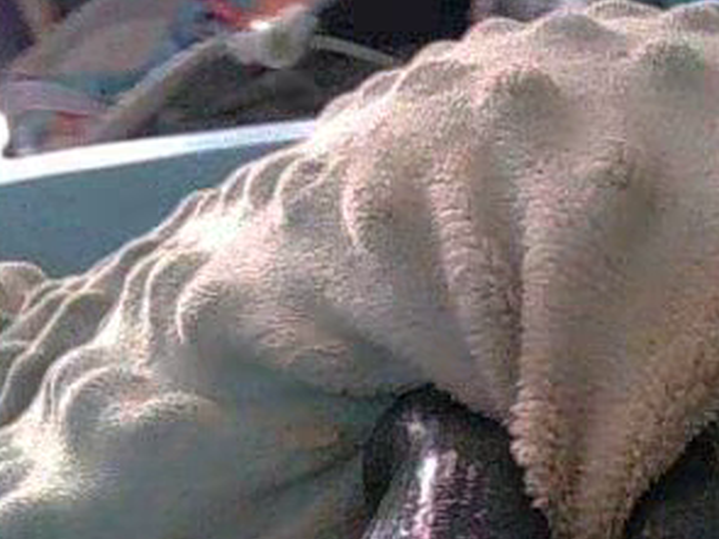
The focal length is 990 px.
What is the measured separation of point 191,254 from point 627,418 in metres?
0.07

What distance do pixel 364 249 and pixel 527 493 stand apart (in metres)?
0.03

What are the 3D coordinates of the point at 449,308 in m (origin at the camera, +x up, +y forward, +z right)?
(-0.003, 0.082, 0.008)

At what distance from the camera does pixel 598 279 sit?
0.07m

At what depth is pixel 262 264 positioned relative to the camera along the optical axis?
4.22 inches

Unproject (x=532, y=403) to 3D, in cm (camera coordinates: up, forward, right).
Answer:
(-1.0, 7.0, 1.3)

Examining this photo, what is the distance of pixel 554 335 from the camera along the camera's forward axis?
0.07 m

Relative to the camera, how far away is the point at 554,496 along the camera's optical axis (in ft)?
0.22

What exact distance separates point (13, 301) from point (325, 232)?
0.625ft

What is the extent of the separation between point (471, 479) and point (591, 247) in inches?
0.84

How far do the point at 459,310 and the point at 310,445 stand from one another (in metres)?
0.03

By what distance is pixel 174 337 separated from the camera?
0.12 meters

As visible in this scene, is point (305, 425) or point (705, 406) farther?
point (305, 425)

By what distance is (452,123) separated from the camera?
0.10 m

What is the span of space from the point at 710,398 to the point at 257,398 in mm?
52

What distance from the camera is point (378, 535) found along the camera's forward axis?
0.222 ft

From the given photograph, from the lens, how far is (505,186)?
86 mm

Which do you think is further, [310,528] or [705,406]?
[310,528]

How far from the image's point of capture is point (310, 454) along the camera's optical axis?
105mm

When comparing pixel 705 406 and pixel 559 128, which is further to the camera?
pixel 559 128

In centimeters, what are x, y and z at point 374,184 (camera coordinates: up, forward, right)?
(0.8, 9.3, 0.2)
